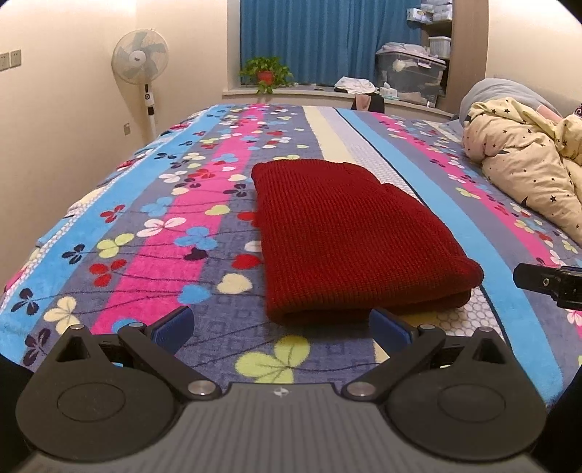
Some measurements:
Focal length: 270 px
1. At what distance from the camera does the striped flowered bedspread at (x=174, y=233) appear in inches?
16.5 inches.
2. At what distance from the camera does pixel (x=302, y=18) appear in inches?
76.9 inches.
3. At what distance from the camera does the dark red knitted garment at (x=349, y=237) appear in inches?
11.7 inches.
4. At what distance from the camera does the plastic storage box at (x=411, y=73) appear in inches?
69.5 inches.
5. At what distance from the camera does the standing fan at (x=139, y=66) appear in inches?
55.7 inches.
